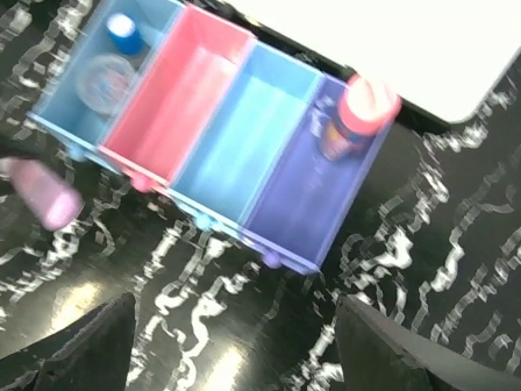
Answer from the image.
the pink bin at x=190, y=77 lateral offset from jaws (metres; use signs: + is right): -0.048
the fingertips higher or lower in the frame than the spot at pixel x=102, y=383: higher
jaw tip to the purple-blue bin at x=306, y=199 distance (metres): 0.340
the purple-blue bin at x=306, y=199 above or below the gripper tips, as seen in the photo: above
